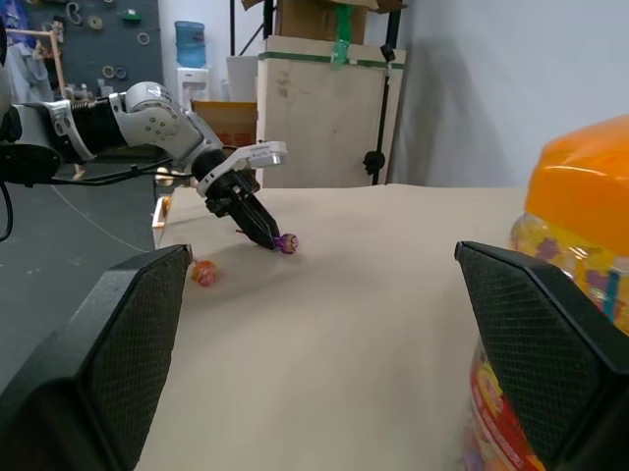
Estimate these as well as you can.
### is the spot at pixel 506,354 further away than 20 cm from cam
No.

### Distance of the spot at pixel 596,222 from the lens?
13.2 cm.

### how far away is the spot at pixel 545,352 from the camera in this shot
6.7 cm.

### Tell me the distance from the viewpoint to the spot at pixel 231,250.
48.2 cm.

